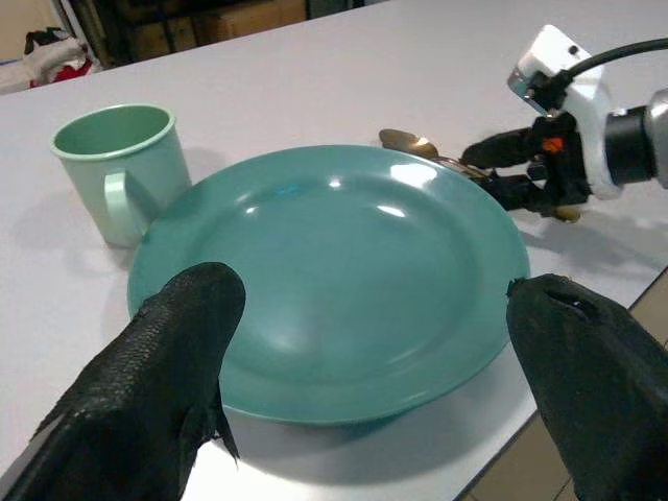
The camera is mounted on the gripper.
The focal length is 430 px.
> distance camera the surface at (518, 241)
The camera is 24.9 centimetres from the surface at (518, 241).
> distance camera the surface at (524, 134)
The camera is 28.9 centimetres from the surface at (524, 134).
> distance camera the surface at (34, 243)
The camera is 31.4 centimetres from the surface at (34, 243).
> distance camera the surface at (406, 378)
The camera is 19.6 centimetres from the surface at (406, 378).
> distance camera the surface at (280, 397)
The camera is 18.9 centimetres from the surface at (280, 397).
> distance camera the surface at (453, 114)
The camera is 44.6 centimetres from the surface at (453, 114).
